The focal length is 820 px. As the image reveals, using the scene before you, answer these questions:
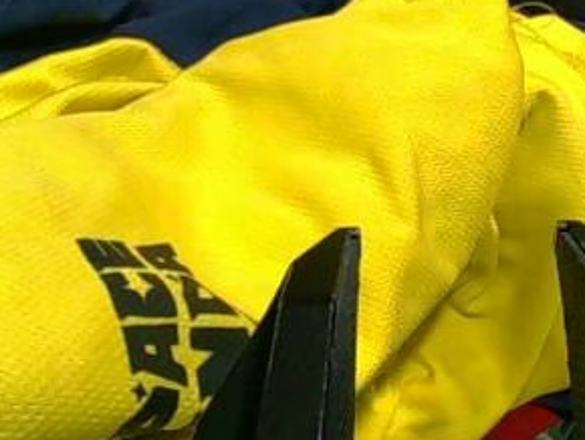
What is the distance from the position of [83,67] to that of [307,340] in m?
0.191

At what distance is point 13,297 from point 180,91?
0.350 feet

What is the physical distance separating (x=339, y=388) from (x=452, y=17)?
168 mm

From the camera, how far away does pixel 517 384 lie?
0.275m

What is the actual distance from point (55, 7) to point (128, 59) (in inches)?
1.37

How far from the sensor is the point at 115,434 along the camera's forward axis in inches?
5.65

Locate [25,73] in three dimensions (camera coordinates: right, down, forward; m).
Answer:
(-0.078, -0.043, 0.244)

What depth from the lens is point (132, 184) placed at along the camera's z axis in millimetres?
199

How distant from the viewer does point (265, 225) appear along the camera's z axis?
0.670ft

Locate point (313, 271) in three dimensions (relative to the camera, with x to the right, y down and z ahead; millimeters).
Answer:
(3, 6, 99)

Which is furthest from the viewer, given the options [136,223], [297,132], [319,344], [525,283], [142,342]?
[525,283]

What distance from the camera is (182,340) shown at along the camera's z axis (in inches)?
6.20

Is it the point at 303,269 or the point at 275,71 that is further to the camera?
the point at 275,71

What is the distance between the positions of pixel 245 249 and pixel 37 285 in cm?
6.2

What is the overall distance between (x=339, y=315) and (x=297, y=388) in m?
0.013

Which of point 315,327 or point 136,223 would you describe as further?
point 136,223

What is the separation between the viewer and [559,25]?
28.2cm

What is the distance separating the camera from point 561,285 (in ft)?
0.359

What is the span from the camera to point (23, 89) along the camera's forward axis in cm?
24.0

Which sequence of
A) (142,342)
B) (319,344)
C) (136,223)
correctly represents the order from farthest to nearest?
(136,223) → (142,342) → (319,344)

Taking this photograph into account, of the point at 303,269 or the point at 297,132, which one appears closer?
the point at 303,269

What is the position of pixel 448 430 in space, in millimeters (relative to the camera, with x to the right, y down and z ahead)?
(53, 70, 272)

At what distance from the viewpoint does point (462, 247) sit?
0.717 feet
